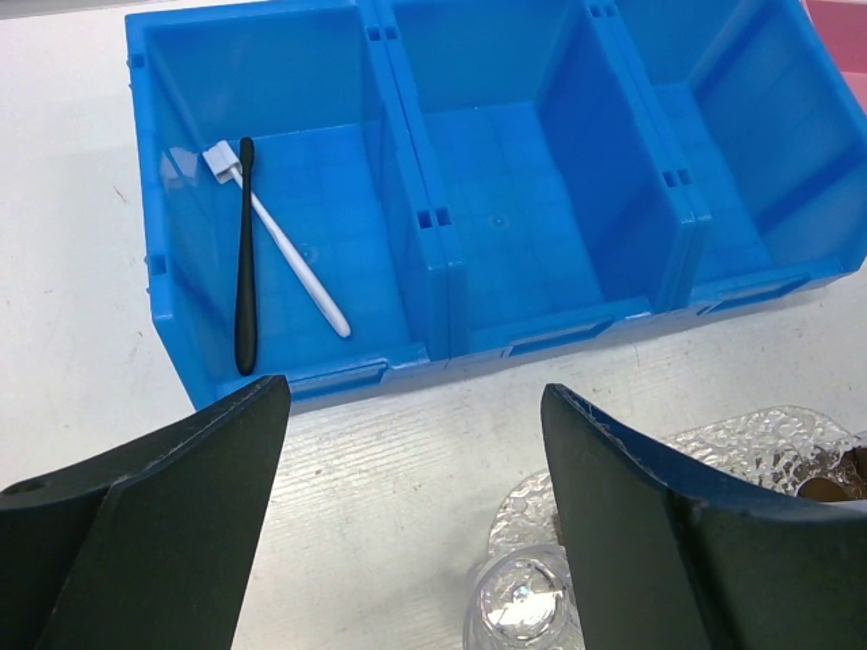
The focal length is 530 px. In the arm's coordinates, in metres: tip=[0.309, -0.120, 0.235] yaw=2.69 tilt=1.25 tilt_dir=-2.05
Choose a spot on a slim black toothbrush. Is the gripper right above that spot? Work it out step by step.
Slim black toothbrush: at (245, 298)
Spot straight below the gripper: (391, 474)
Error right in the picture ≈ -0.107 m
Error up in the picture ≈ 0.115 m
Picture right, in the arm's axes = (cos(yaw), sin(yaw)) = (cos(2.69), sin(2.69)) = (-0.900, 0.436)
Picture up, in the arm's axes = (-sin(yaw), cos(yaw)) = (-0.436, -0.900)
Move = error right * picture right + error up * picture up = -0.107 * (-0.900, 0.436) + 0.115 * (-0.436, -0.900) = (0.046, -0.150) m
Target = tip + move = (0.309, -0.120) + (0.046, -0.150) = (0.355, -0.270) m
Length of the move = sqrt(0.046^2 + (-0.150)^2) = 0.157 m
Lined up (within 0.02 m)? 0.157 >= 0.02, so no
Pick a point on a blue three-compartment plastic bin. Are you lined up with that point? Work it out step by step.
Blue three-compartment plastic bin: at (504, 176)
Spot straight below the gripper: (391, 474)
Error right in the picture ≈ 0.082 m
Error up in the picture ≈ 0.236 m
Picture right, in the arm's axes = (cos(yaw), sin(yaw)) = (cos(2.69), sin(2.69)) = (-0.900, 0.436)
Picture up, in the arm's axes = (-sin(yaw), cos(yaw)) = (-0.436, -0.900)
Move = error right * picture right + error up * picture up = 0.082 * (-0.900, 0.436) + 0.236 * (-0.436, -0.900) = (-0.177, -0.177) m
Target = tip + move = (0.309, -0.120) + (-0.177, -0.177) = (0.132, -0.297) m
Length of the move = sqrt((-0.177)^2 + (-0.177)^2) = 0.250 m
Lined up (within 0.02 m)? 0.250 >= 0.02, so no
